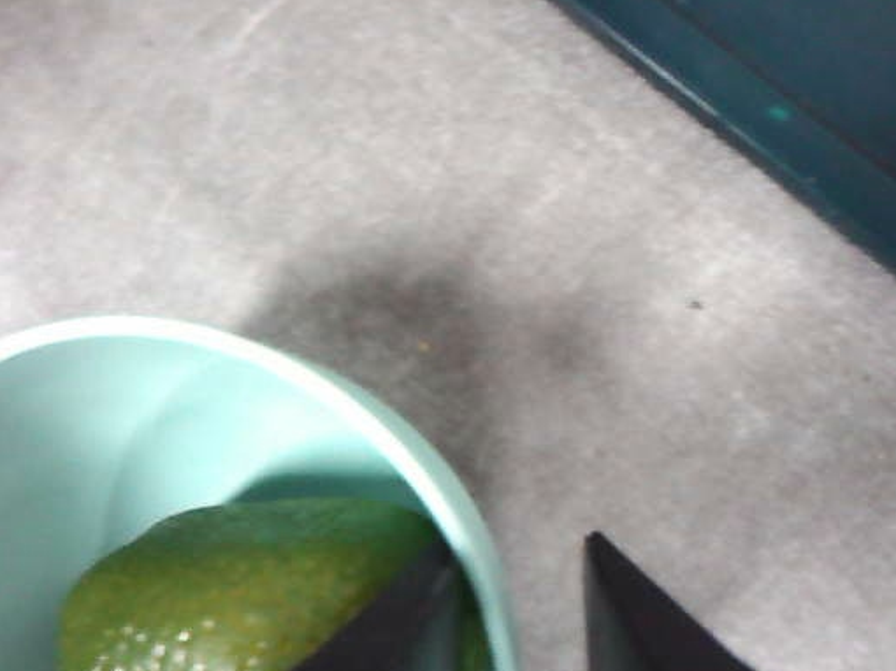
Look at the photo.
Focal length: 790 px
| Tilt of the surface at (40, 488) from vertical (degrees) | 22° |
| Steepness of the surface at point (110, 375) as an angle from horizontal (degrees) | 76° |
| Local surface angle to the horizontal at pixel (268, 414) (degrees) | 17° |
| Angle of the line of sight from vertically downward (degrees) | 16° |
